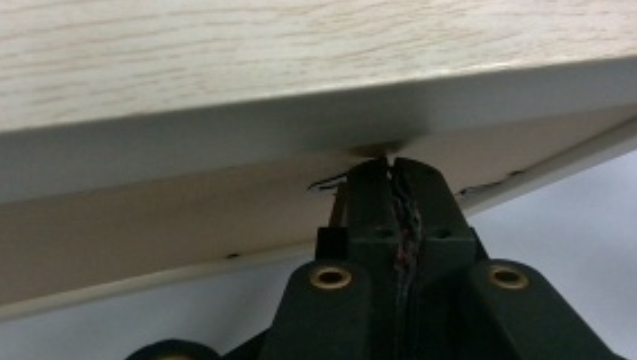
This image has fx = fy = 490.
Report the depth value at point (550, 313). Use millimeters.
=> 63
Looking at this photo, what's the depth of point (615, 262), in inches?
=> 10.3
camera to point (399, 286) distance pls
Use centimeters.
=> 8.2
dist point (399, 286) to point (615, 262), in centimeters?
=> 23.8
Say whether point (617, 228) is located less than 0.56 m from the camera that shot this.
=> Yep
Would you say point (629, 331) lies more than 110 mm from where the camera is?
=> Yep
